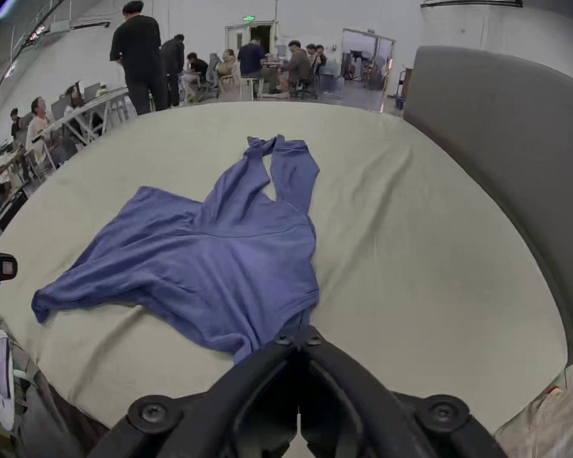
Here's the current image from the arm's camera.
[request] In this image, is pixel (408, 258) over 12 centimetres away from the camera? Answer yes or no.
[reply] Yes
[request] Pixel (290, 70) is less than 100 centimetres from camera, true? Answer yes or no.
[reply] No
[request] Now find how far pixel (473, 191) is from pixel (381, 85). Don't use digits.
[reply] Seven hundred twenty-three centimetres
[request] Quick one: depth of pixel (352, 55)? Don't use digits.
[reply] Four hundred ninety-two centimetres
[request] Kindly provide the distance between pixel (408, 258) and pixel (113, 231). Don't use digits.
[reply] Fifty-four centimetres
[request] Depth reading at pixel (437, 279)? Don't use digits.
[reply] Twenty-seven centimetres
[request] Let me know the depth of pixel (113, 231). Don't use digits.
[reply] Thirty-two centimetres
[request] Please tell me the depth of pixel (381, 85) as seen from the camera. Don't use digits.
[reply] Five hundred forty-one centimetres
